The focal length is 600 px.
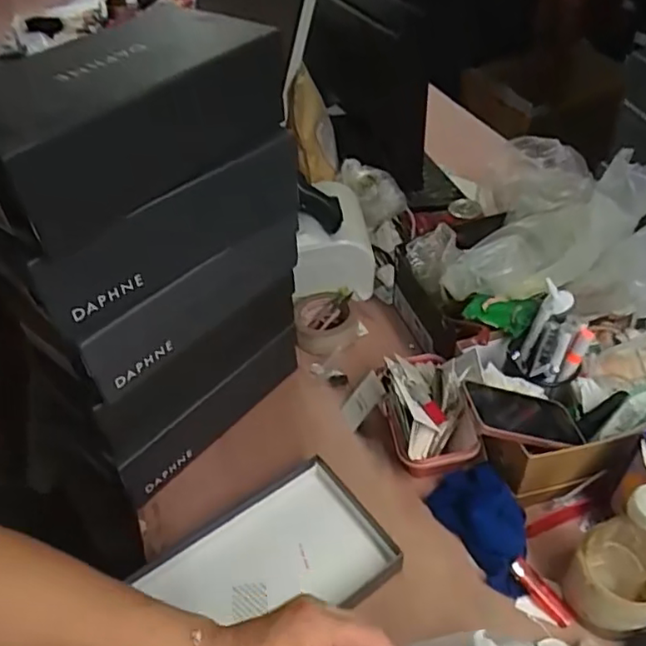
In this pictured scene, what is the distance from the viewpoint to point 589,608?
0.59m

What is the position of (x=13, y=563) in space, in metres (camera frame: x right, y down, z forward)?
(-0.199, 0.154, 0.387)

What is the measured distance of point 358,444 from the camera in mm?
819

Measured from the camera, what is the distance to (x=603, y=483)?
0.68 meters

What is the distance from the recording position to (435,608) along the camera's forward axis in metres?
0.66

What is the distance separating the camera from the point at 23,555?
0.39 meters

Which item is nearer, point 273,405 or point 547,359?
point 547,359

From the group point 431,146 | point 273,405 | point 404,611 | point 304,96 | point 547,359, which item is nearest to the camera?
point 404,611

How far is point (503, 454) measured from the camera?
698mm

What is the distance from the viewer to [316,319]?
0.94m

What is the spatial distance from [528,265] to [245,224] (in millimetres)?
388

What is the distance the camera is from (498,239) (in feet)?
2.83

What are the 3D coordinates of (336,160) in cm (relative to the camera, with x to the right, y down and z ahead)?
(2.5, -29.7, 110.1)

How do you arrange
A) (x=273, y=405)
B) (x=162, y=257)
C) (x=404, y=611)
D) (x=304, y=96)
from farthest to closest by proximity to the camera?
1. (x=304, y=96)
2. (x=273, y=405)
3. (x=404, y=611)
4. (x=162, y=257)

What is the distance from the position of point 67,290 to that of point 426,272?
1.623 ft

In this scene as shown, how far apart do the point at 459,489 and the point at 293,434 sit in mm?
252

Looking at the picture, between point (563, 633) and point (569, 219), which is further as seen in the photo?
point (569, 219)

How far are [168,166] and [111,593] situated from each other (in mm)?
342

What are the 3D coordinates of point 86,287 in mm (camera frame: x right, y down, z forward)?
(-211, -32, 540)

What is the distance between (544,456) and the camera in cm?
65.2

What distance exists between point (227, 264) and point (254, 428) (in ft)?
0.94

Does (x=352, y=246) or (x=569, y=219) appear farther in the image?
(x=352, y=246)

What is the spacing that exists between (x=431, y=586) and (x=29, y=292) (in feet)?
1.72
